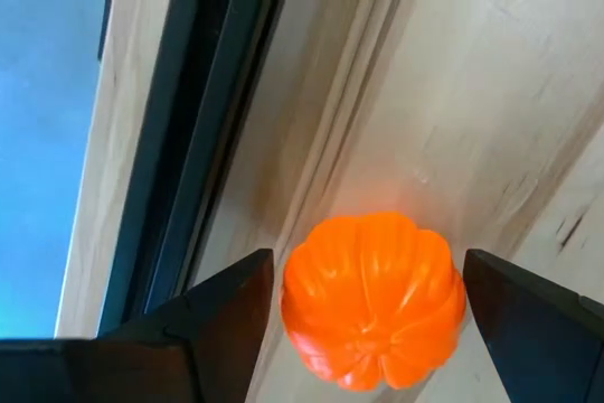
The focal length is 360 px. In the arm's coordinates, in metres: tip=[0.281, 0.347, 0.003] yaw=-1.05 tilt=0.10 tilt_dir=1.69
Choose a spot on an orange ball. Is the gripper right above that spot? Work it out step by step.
Orange ball: pixel (373, 297)
Spot straight below the gripper: (377, 267)
Error right in the picture ≈ 0.000 m
Error up in the picture ≈ 0.001 m
Picture right, in the arm's axes = (cos(yaw), sin(yaw)) = (cos(-1.05), sin(-1.05)) = (0.498, -0.867)
Picture up, in the arm's axes = (-sin(yaw), cos(yaw)) = (0.867, 0.498)
Move = error right × picture right + error up × picture up = 0.000 × (0.498, -0.867) + 0.001 × (0.867, 0.498) = (0.001, 0.000) m
Goal = tip + move = (0.281, 0.347) + (0.001, 0.000) = (0.282, 0.347) m
Length of the move = √(0.001² + 0.000²) = 0.001 m
Lined up (within 0.02 m)? 0.001 < 0.02, so yes
